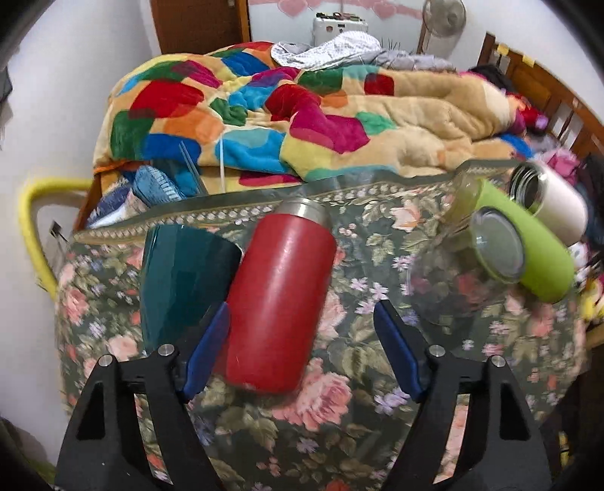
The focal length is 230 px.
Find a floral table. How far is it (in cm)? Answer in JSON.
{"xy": [339, 434], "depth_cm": 12.9}
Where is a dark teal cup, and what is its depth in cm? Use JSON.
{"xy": [181, 279], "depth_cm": 12.1}
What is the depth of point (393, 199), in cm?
21.8
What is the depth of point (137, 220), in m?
0.352
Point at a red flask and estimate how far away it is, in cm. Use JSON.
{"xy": [279, 298], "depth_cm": 12.7}
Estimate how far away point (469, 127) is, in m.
0.427
